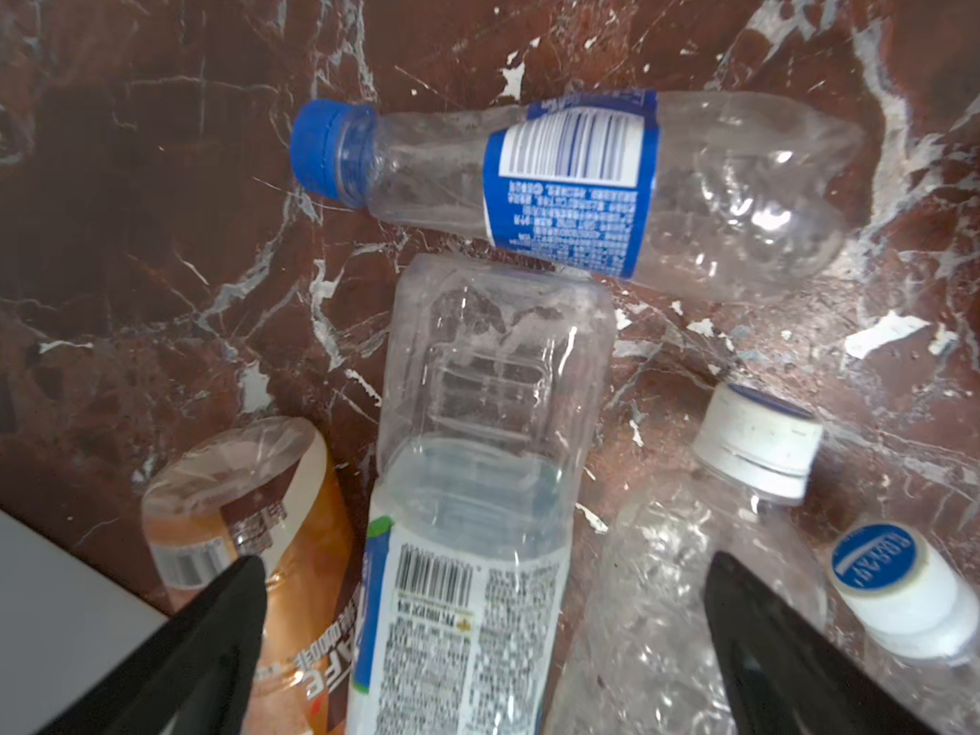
Q: Going to the brown-labelled bottle @ 265,535 and then back again, does the gripper move rightward first, in the camera's view?
A: no
Q: If a card slides sideways across the lens and the brown-labelled bottle @ 265,535 is still visible after the blue-capped bottle @ 579,189 is hidden, which side did the card come from, right or left?
A: right
